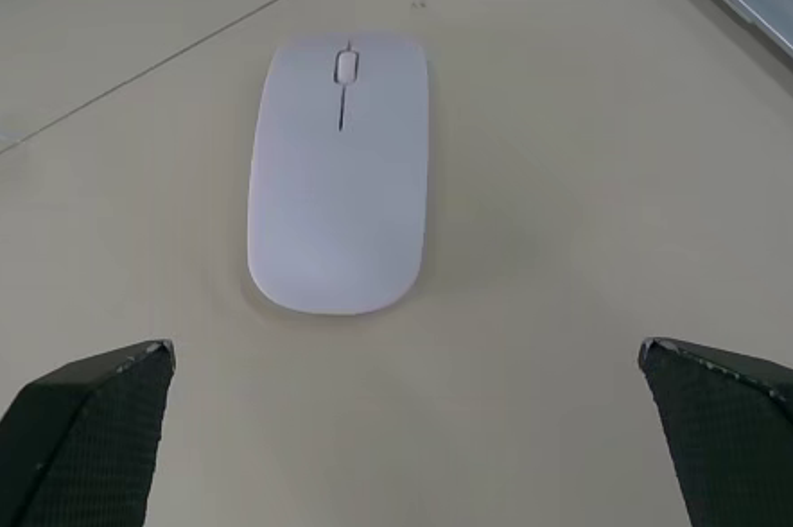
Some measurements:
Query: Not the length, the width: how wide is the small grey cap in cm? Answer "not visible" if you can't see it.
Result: not visible
